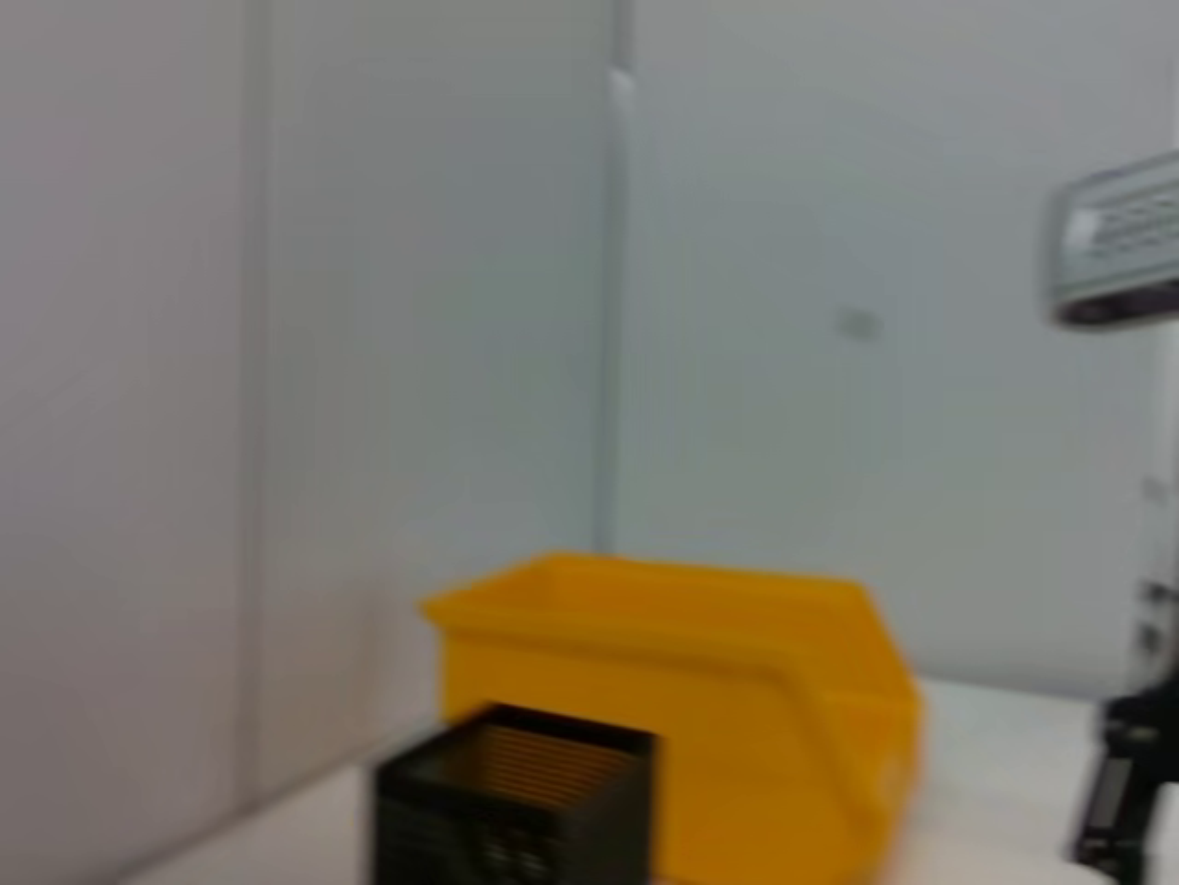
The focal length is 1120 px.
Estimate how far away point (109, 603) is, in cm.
50.2
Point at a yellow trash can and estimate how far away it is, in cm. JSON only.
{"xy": [776, 690], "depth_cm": 46.8}
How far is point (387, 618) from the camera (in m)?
0.69
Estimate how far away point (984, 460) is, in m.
0.82
